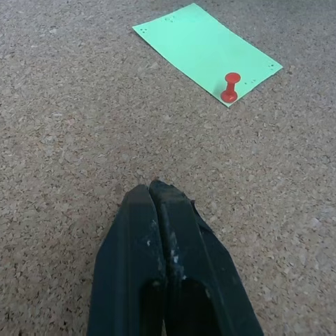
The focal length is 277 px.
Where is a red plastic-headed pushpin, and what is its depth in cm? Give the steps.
Position in the image: (229, 87)
Edges: (228, 103), (232, 72)
Apparent size = sqrt((232 - 228)^2 + (103 - 72)^2) = 31 px
Physical size: about 1.5 cm
Distance from the camera = focal length * physical size / apparent size = 277 * 1.5 / 31 = 13.4 cm
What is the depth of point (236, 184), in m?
0.112
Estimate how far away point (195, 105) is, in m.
0.133
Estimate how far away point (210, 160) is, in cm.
11.7
